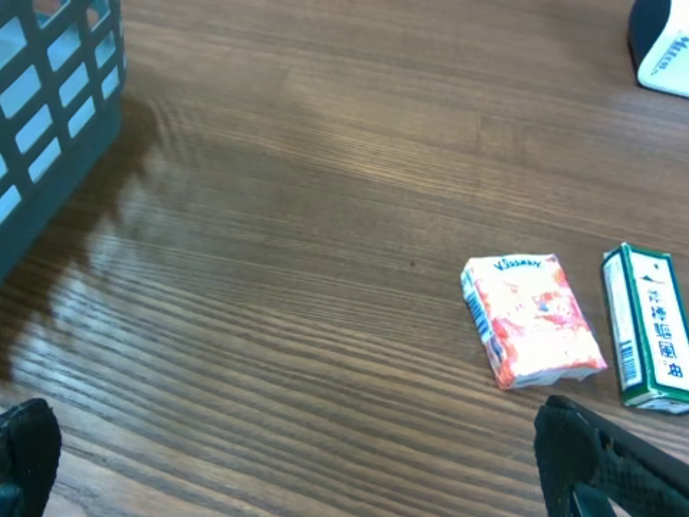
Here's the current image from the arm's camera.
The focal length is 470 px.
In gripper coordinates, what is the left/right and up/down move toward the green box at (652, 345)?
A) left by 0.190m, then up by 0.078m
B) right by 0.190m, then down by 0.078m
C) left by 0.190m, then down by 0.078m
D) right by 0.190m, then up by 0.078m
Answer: B
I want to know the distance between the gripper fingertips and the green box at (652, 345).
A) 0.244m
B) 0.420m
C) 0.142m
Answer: A
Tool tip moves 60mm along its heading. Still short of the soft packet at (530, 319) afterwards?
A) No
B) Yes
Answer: B
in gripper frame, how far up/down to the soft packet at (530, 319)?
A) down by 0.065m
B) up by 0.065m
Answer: A
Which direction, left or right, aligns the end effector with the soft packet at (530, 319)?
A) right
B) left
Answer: A
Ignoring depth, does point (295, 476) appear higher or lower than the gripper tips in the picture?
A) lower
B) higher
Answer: A
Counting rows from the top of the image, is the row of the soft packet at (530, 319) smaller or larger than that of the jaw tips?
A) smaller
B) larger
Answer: A
